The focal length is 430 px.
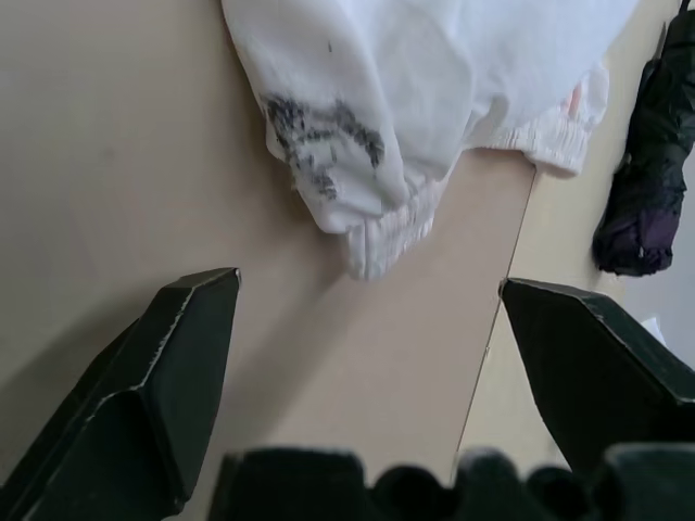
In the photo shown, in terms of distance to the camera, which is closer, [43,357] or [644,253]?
[43,357]

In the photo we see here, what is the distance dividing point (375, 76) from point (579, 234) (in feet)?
1.15

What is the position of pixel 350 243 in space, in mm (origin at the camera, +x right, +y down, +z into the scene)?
(2, -4, 114)

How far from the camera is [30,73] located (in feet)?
0.24

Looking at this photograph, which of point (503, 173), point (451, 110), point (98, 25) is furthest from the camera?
point (503, 173)

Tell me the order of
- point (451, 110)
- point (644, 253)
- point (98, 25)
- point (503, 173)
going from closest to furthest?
point (98, 25) → point (451, 110) → point (503, 173) → point (644, 253)

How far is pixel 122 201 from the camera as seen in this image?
0.283ft

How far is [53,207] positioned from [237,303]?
46mm

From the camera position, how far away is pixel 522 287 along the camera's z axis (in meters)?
0.09

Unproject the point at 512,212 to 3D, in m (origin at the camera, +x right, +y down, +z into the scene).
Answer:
(0.099, -0.027, 0.253)

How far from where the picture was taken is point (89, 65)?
0.257ft

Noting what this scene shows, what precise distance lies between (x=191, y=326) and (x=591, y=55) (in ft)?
0.51

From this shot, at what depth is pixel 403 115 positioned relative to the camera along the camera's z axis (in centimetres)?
9.9

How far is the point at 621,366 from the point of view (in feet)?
0.21

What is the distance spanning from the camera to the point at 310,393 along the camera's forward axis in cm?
14.0

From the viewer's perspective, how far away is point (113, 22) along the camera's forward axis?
3.13 inches

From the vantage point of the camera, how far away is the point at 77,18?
0.248ft

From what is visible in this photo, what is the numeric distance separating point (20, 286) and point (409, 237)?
10.0 centimetres

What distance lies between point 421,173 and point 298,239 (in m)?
0.04

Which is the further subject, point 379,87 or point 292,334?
point 292,334

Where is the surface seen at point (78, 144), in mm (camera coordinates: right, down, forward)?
(-49, -21, 79)

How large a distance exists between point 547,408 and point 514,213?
193 mm
